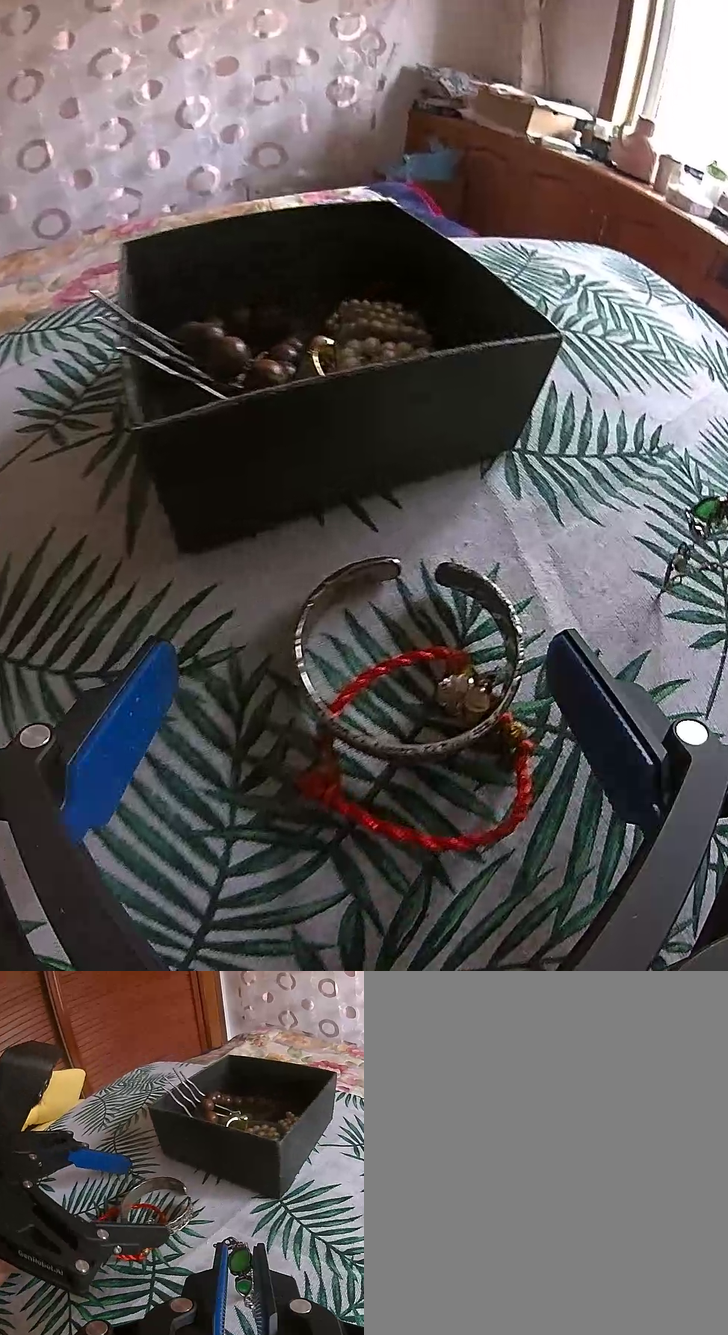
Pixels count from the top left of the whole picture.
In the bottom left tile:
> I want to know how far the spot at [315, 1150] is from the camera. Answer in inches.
8.9 inches.
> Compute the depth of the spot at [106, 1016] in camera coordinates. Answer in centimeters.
94.0 centimeters.
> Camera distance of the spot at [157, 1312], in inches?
2.8 inches.
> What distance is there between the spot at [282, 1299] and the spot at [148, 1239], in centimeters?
10.6 centimeters.
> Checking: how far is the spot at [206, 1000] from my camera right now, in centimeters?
126.1 centimeters.
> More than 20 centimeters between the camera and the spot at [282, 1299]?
Nope.
